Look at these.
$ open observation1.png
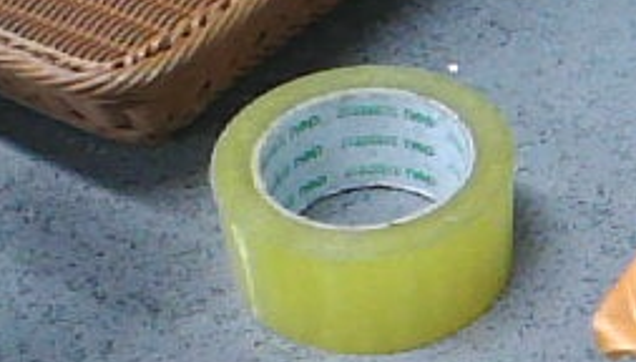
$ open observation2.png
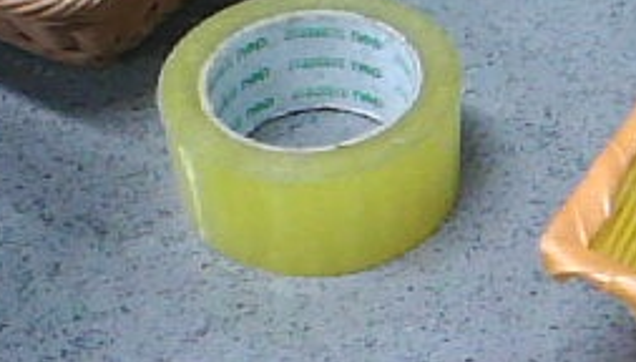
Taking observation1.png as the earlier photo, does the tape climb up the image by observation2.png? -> yes
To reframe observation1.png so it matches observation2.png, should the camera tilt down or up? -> down
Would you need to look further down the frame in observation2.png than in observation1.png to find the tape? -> no
